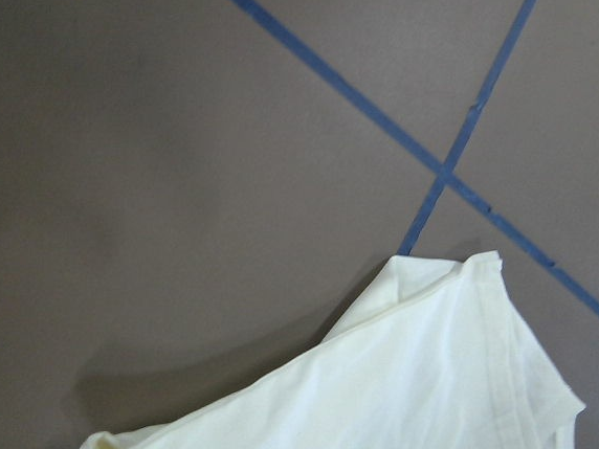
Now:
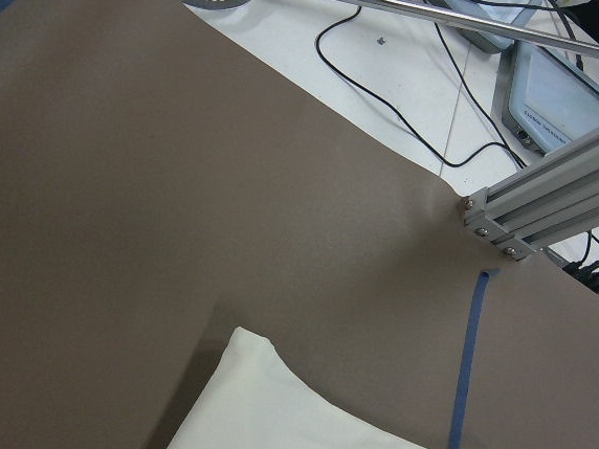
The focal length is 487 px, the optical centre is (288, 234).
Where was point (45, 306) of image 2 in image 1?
out of view
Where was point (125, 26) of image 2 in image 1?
out of view
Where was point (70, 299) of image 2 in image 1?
out of view
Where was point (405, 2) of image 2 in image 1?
out of view
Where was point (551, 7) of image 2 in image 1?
out of view
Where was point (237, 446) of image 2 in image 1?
out of view
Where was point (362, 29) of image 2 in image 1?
out of view
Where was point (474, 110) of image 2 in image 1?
out of view
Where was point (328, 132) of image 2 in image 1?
out of view
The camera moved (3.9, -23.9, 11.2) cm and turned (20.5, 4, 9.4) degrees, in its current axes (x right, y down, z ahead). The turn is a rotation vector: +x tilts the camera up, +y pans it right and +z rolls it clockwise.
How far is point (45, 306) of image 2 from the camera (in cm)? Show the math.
Match in image 1: out of view, so can't triangulate
Depth ≈ 25.1 cm
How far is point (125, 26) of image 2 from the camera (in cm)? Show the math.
Match in image 1: out of view, so can't triangulate
Depth ≈ 33.6 cm
